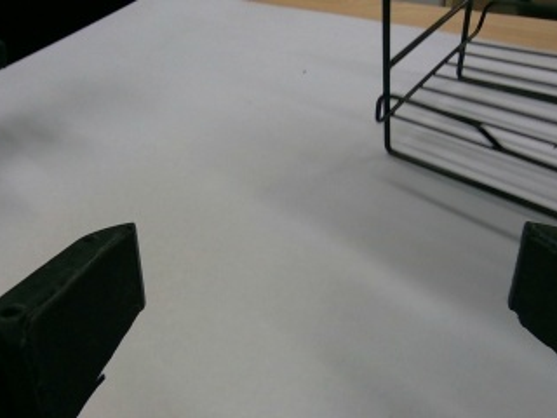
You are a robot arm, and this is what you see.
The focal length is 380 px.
Query: What's the depth to the spot at pixel (188, 392) (millimeters)?
Result: 181
Query: I'd like to know which is nearer the camera: the spot at pixel (211, 110) or the spot at pixel (277, 242).
Result: spot at pixel (277, 242)
Query: Need depth of the spot at pixel (317, 86) from the camera. (Unit: millimeters)
Result: 336
Query: Find the depth of the spot at pixel (225, 147). (Unit: millimeters)
Result: 302
